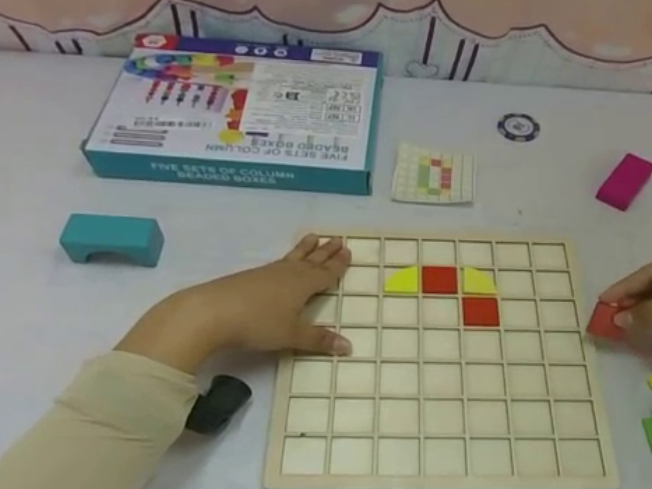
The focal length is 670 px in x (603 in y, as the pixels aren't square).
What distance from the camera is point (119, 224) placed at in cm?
51.3

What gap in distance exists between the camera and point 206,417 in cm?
41.8

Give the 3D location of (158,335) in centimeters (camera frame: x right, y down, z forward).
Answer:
(-9.1, 5.6, 38.5)

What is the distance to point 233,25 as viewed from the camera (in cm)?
63.5

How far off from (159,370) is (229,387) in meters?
0.070

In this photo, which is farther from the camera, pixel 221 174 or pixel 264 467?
pixel 221 174

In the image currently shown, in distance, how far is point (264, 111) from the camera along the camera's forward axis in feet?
1.907

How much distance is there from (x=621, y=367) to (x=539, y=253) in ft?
0.389

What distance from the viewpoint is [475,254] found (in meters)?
0.516

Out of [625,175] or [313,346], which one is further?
[625,175]

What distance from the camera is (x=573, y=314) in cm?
47.6

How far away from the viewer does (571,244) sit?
51.8cm

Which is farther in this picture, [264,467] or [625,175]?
[625,175]

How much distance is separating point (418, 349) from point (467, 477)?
0.104m

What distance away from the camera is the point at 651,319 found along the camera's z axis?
0.403m

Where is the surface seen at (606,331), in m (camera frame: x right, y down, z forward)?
(0.195, 0.067, 0.442)

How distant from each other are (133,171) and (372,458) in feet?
1.028

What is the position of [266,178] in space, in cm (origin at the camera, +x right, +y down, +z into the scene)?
(-4.7, -5.9, 55.9)

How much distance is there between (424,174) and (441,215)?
0.172ft

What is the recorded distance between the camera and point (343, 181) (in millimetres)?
552

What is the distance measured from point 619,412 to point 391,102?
0.376 m
